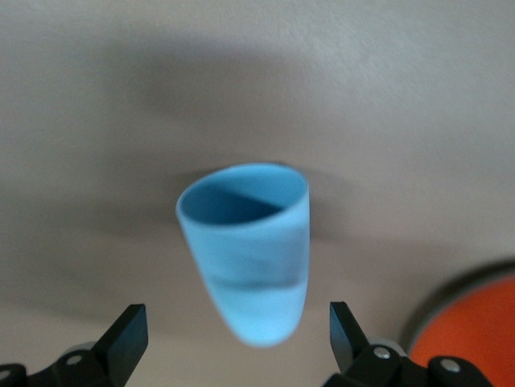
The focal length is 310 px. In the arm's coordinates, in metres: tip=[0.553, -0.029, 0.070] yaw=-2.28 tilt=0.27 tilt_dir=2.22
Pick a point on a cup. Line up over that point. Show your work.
Cup: pixel (244, 215)
Spot straight below the gripper: (242, 283)
Offset right in the image ≈ -0.002 m
Offset up in the image ≈ 0.024 m
Image right, in the arm's axes = (cos(yaw), sin(yaw)) = (cos(-2.28), sin(-2.28)) = (-0.651, -0.759)
Image up, in the arm's axes = (-sin(yaw), cos(yaw)) = (0.759, -0.651)
Move = offset right × image right + offset up × image up = -0.002 × (-0.651, -0.759) + 0.024 × (0.759, -0.651) = (0.020, -0.014) m
Goal = tip + move = (0.553, -0.029) + (0.020, -0.014) = (0.573, -0.043) m
Length of the move = √(0.020² + (-0.014)²) = 0.024 m
Already lined up (within 0.02 m)? 0.024 ≥ 0.02, so no
